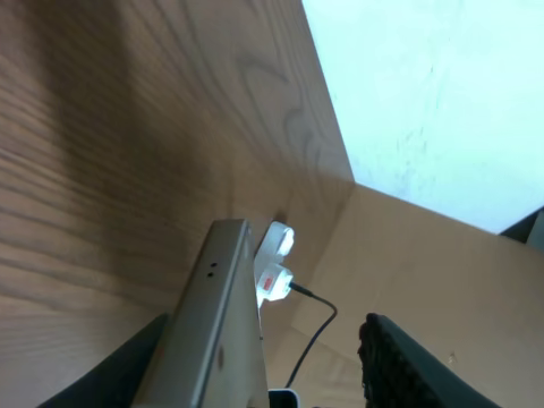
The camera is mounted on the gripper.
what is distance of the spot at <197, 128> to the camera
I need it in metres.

0.317 metres.

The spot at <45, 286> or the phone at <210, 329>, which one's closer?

The phone at <210, 329>.

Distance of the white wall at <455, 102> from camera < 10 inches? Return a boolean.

False

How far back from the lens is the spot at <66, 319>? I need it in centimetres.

26.8 centimetres.

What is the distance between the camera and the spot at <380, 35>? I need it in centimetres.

38.3 centimetres.

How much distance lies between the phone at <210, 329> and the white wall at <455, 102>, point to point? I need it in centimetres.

45.5 centimetres.

